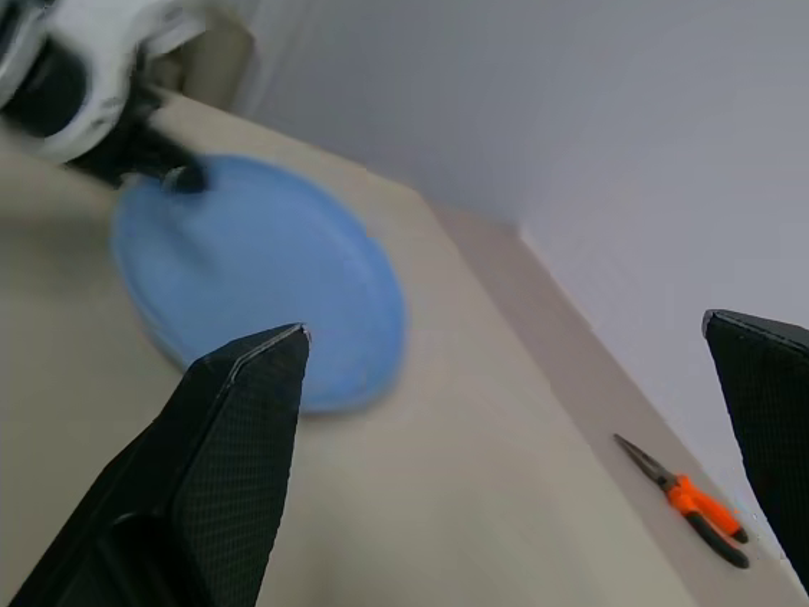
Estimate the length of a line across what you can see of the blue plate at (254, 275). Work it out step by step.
True size ≈ 20.2 cm
Endpoints: (114, 223), (404, 331)
Size in the image = √((404 - 114)² + (331 - 223)²) = 309 px
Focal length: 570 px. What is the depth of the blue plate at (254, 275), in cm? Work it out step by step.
Depth = focal length × true size / size in the image = 570 × 20.2 / 309 = 37.3 cm
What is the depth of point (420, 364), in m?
0.438
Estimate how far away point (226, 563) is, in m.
0.066
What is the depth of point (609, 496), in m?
0.446
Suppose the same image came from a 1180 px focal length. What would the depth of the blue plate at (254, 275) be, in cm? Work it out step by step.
Depth = focal length × true size / size in the image = 1180 × 20.2 / 309 = 77.1 cm
